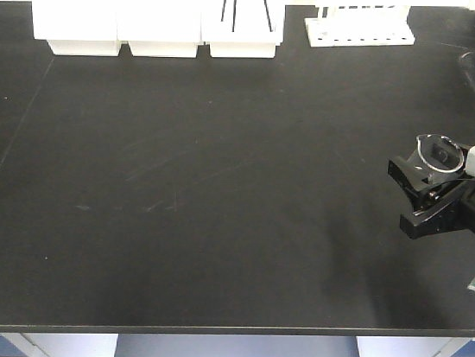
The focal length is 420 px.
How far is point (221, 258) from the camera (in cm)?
57.4
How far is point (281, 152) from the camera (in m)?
0.700
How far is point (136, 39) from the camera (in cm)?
82.1
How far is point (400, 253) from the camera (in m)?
0.581
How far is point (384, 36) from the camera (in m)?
0.906
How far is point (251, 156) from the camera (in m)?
0.699
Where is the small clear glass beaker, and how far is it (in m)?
(440, 156), 0.480 m
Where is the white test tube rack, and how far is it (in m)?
(334, 25), 0.892 m
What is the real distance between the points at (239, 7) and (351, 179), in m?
0.526
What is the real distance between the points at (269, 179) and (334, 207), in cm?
11.2
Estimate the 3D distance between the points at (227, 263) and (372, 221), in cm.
21.8
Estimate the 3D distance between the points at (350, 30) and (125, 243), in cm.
63.8
